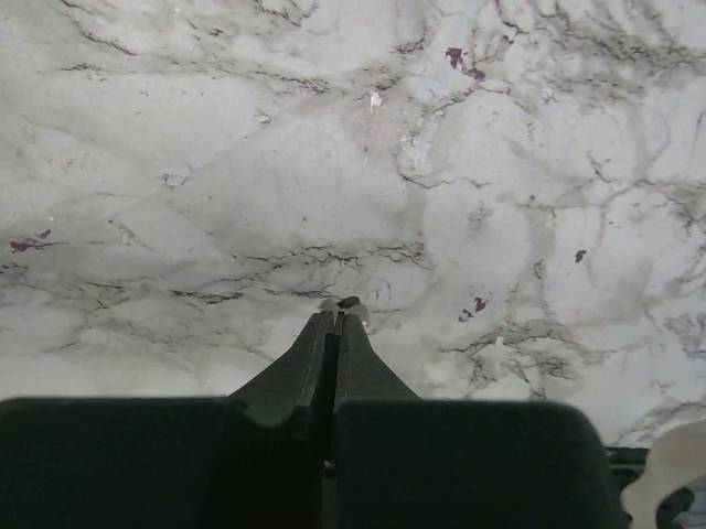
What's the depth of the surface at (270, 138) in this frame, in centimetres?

18.6 cm.

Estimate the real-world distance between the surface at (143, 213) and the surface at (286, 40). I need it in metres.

0.092 m.

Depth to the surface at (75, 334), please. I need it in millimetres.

180 mm.

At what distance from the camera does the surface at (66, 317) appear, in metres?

0.177 m.

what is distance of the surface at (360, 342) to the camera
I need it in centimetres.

11.5 cm.

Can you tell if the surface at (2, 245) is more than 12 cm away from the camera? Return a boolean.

True

